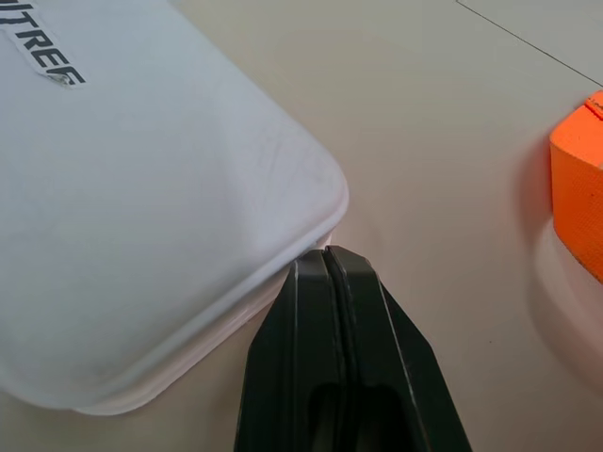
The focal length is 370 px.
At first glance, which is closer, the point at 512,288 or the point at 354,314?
the point at 354,314

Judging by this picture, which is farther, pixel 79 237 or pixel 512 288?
pixel 512 288

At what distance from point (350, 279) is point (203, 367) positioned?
0.125 feet

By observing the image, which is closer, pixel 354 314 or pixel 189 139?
pixel 354 314

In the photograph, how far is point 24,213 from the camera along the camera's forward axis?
78 mm

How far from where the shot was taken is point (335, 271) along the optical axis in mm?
74

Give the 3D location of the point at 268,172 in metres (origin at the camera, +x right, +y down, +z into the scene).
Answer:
(-0.007, -0.013, 0.093)

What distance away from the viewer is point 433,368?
0.198ft

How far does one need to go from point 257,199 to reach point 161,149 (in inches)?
1.11

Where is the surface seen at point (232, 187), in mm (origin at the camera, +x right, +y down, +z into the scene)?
(-15, -9, 90)

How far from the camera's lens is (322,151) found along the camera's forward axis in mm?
103

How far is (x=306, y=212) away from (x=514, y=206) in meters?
0.09

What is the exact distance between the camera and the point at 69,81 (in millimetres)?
99

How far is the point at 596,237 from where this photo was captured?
106mm

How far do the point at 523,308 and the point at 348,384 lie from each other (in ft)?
0.27

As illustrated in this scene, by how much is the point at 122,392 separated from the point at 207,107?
0.07 m

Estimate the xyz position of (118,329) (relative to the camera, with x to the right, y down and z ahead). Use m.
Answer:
(-0.034, 0.020, 0.071)

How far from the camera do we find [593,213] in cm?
10.6

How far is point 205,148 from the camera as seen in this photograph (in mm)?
95

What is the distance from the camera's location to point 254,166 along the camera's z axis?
3.70 inches
